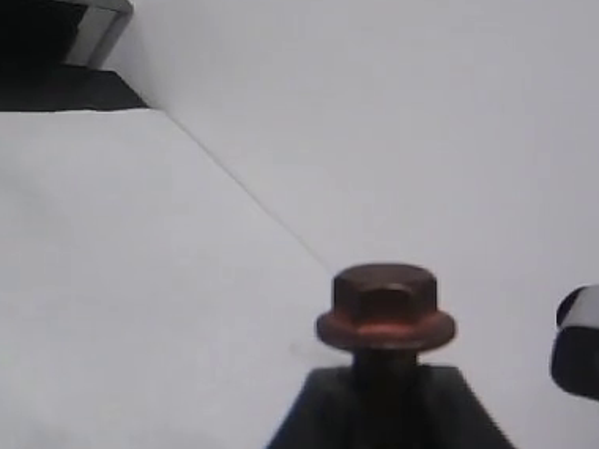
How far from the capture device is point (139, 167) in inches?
27.38

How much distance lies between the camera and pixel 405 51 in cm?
65.2

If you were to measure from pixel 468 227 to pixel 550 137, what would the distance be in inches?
4.00

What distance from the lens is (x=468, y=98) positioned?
62.8 cm

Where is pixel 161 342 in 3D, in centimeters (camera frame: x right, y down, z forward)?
(-9.4, 8.1, 55.1)

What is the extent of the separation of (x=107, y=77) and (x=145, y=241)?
267mm

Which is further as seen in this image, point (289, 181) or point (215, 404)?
point (289, 181)

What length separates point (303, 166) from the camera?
2.375 ft

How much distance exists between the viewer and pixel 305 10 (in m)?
0.700

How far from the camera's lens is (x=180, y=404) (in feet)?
1.716

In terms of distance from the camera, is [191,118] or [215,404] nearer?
[215,404]

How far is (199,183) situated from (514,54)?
0.310m

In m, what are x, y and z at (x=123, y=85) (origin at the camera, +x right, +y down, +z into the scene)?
(-0.180, -0.143, 0.824)

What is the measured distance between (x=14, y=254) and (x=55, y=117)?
0.609ft

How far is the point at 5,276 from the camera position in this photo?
20.15 inches

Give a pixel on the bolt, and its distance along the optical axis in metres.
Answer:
[388,312], 0.106 metres

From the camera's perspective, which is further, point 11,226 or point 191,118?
point 191,118

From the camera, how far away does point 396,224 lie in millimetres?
679
